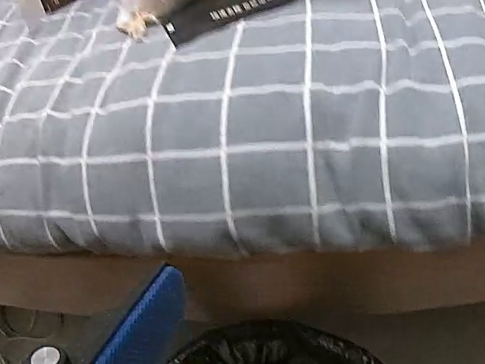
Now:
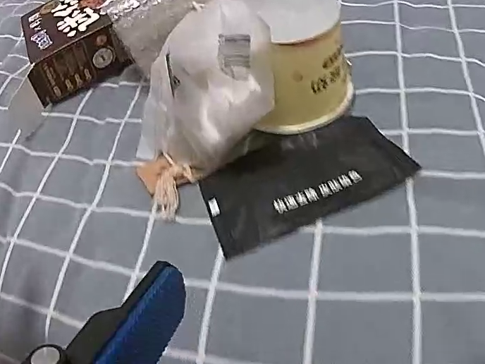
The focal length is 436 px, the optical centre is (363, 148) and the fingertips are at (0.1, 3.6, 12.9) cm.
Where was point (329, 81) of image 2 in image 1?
out of view
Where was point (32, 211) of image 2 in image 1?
[36, 69]
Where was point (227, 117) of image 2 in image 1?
out of view
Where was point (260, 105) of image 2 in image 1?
out of view
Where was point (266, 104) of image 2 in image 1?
out of view
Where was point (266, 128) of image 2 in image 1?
out of view
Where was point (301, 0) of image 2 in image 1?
out of view
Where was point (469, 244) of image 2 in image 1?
[351, 23]
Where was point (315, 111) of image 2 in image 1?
out of view
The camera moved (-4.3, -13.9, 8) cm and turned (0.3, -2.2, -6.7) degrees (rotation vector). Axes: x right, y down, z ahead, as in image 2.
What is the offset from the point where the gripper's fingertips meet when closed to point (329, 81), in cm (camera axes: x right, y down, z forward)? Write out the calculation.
Match in image 1: out of view, so can't triangulate
Estimated depth: about 25.8 cm
Right of the camera = (x - centre x) * depth / focal length = (329 - 363) * 25.8 / 436 = -2.0 cm
Down from the camera = (y - centre y) * depth / focal length = (81 - 148) * 25.8 / 436 = -4.0 cm
From the fingertips = (right, down, depth) - fingertips = (-2.0, -4.0, 25.8) - (0.1, 3.6, 12.9) = (-2.1, -7.6, 12.9) cm
Between the fingers? no
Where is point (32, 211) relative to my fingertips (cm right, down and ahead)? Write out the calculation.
Match in image 1: (36, 69)
Lens distortion: too large to triangulate
Estimated depth: about 22.1 cm
Right of the camera: about -21.6 cm
Down from the camera: about 4.1 cm
From the fingertips = (right, down, depth) - fingertips = (-21.6, 4.1, 22.1) - (0.1, 3.6, 12.9) = (-21.7, 0.5, 9.2) cm
Between the fingers? no
